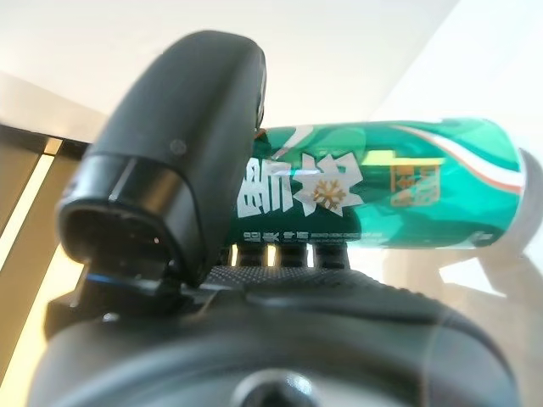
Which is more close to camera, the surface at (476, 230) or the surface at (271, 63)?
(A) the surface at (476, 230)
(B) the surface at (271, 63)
A
